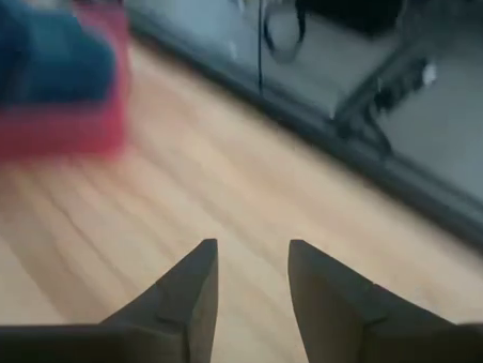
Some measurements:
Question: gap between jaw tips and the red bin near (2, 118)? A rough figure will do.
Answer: ~28 centimeters

